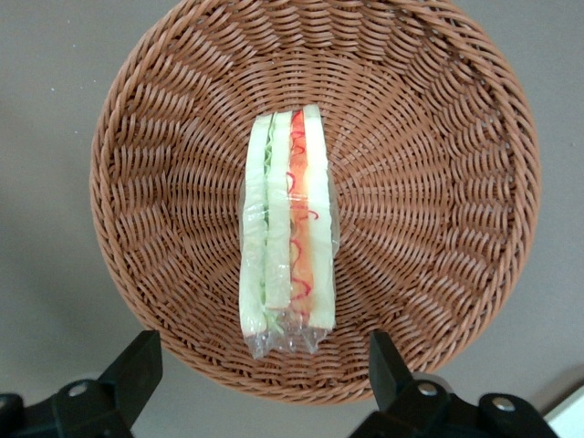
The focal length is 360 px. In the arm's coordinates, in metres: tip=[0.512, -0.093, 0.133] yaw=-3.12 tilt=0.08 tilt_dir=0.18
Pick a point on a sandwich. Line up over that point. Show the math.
Sandwich: pixel (287, 228)
Spot straight below the gripper: (269, 331)
Error right in the picture ≈ 0.006 m
Error up in the picture ≈ 0.045 m
Picture right, in the arm's axes = (cos(yaw), sin(yaw)) = (cos(-3.12), sin(-3.12)) = (-1.000, -0.022)
Picture up, in the arm's axes = (-sin(yaw), cos(yaw)) = (0.022, -1.000)
Move = error right * picture right + error up * picture up = 0.006 * (-1.000, -0.022) + 0.045 * (0.022, -1.000) = (-0.005, -0.045) m
New position = tip + move = (0.512, -0.093) + (-0.005, -0.045) = (0.507, -0.138) m
Length of the move = sqrt((-0.005)^2 + (-0.045)^2) = 0.045 m
Lined up already (within 0.02 m)? 0.045 >= 0.02, so no
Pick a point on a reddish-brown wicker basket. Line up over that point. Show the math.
Reddish-brown wicker basket: pixel (438, 182)
Spot straight below the gripper: (269, 331)
Error right in the picture ≈ 0.110 m
Error up in the picture ≈ 0.064 m
Picture right, in the arm's axes = (cos(yaw), sin(yaw)) = (cos(-3.12), sin(-3.12)) = (-1.000, -0.022)
Picture up, in the arm's axes = (-sin(yaw), cos(yaw)) = (0.022, -1.000)
Move = error right * picture right + error up * picture up = 0.110 * (-1.000, -0.022) + 0.064 * (0.022, -1.000) = (-0.109, -0.066) m
New position = tip + move = (0.512, -0.093) + (-0.109, -0.066) = (0.403, -0.159) m
Length of the move = sqrt((-0.109)^2 + (-0.066)^2) = 0.127 m
Lined up already (within 0.02 m)? 0.127 >= 0.02, so no
